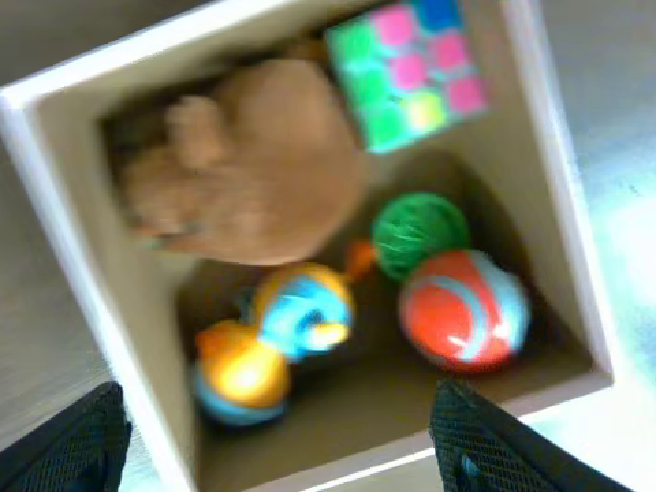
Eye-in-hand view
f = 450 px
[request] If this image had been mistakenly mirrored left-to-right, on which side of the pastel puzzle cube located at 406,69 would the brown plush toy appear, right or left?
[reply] right
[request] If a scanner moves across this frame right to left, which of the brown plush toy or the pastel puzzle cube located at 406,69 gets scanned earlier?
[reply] the pastel puzzle cube
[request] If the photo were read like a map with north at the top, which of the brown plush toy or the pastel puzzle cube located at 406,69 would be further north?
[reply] the pastel puzzle cube
